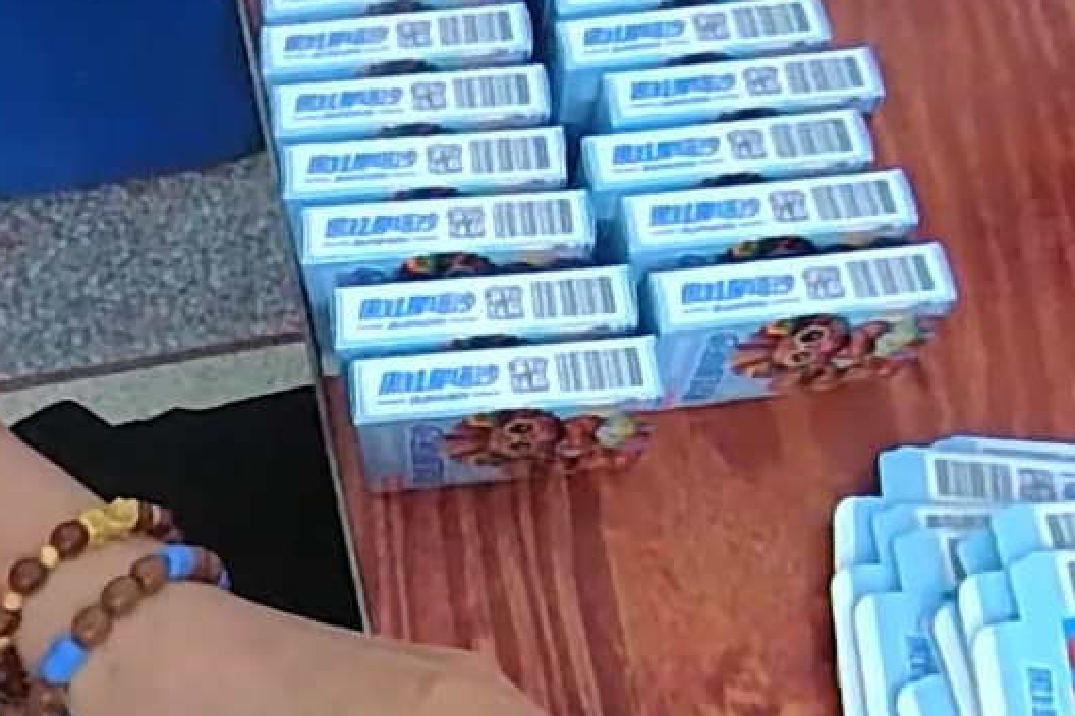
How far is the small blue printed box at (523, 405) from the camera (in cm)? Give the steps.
Edge pixels: (353, 428), (663, 399)
Actual size ~ 10.0 cm
Size in pixels = sqrt((663 - 353)**2 + (428 - 399)**2) = 311 px
Focal length ~ 1170 px
Distance = focal length * actual size / size in pixels = 1170 * 10.0 / 311 = 37.6 cm
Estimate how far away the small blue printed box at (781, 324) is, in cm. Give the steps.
Edge pixels: (653, 336), (955, 300)
Actual size ~ 10.0 cm
Size in pixels = sqrt((955 - 653)**2 + (336 - 300)**2) = 304 px
Distance = focal length * actual size / size in pixels = 1170 * 10.0 / 304 = 38.5 cm
